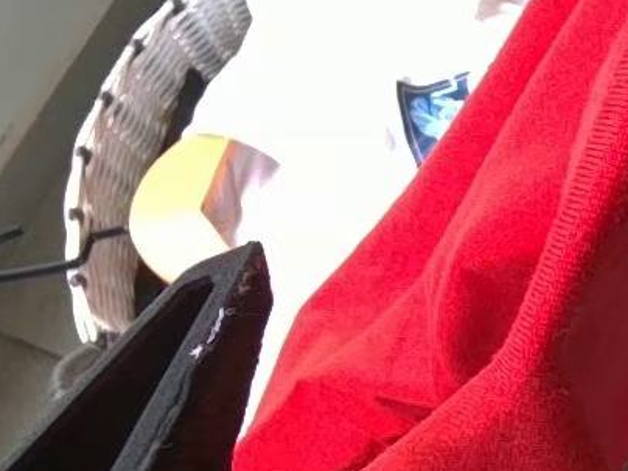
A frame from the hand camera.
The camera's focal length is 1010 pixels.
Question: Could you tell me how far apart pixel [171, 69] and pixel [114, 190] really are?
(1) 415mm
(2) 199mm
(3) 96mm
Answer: 3

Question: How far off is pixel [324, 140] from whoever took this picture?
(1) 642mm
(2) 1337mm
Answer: 1

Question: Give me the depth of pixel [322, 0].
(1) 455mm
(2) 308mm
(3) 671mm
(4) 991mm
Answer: 3

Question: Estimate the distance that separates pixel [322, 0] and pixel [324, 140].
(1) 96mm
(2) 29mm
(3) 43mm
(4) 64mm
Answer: 1

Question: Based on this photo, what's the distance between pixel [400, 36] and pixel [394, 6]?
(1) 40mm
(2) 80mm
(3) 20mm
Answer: 3

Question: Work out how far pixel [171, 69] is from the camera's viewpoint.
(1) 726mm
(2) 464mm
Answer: 1

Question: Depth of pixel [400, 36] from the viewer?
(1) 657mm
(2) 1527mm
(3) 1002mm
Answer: 1

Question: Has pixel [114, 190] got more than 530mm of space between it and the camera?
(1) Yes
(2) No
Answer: 1

